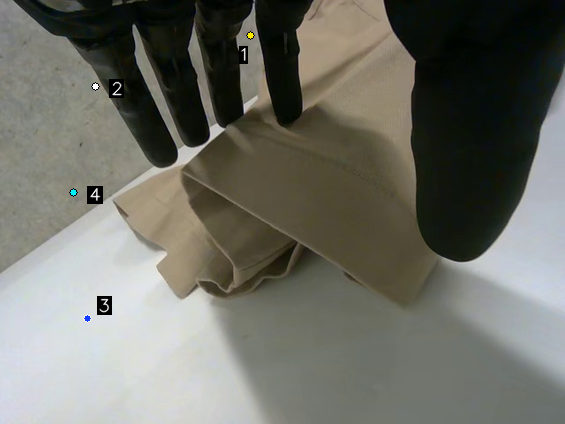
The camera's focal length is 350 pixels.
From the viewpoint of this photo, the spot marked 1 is 26.5 inches away.
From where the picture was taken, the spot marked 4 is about 24.0 inches away.
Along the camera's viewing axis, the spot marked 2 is 23.0 inches out.
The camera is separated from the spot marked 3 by 13.2 inches.
